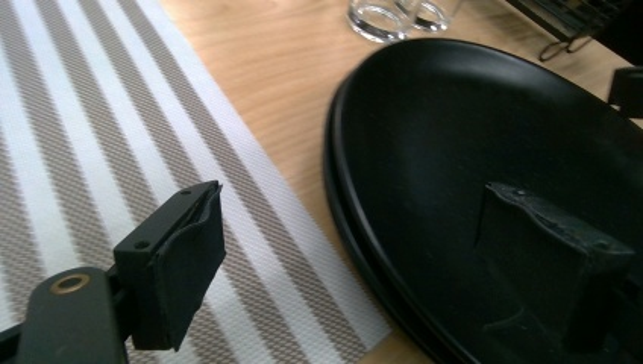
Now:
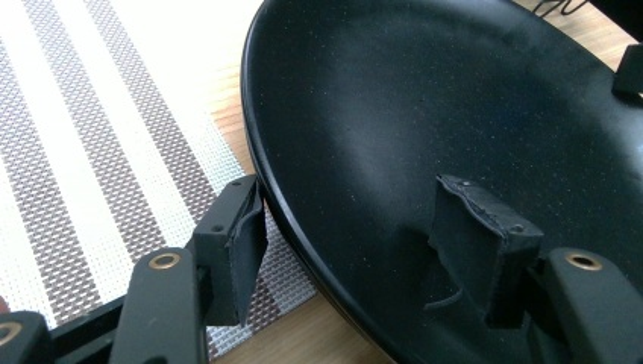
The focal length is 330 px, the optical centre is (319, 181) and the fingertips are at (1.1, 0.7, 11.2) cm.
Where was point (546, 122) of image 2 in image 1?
[569, 164]
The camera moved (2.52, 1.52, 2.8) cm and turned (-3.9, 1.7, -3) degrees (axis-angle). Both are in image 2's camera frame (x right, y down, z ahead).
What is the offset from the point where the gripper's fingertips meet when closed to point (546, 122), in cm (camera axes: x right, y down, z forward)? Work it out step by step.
In image 1: (569, 164)
Lens distortion: small
Corrected for the turn = (569, 164) rotated by (3.9, -1.7, 3) degrees = (556, 155)
Shift in y = 155 - 122 = 33 px
Pixels from centre = 155 - 181 = -26 px
Depth = (focal length * move down - pixels from centre * move ahead) / shift = (330 * 1.52 - (-26) * 2.8) / 33 = (501.6 - (-72.8)) / 33 = 574.4 / 33 = 17.4 cm
Right of the camera ~ 12.1 cm
Down from the camera ~ -3.2 cm
From the fingertips = (right, down, depth) - fingertips = (12.1, -3.2, 17.4) - (1.1, 0.7, 11.2) = (11.0, -3.9, 6.2) cm
Between the fingers? no
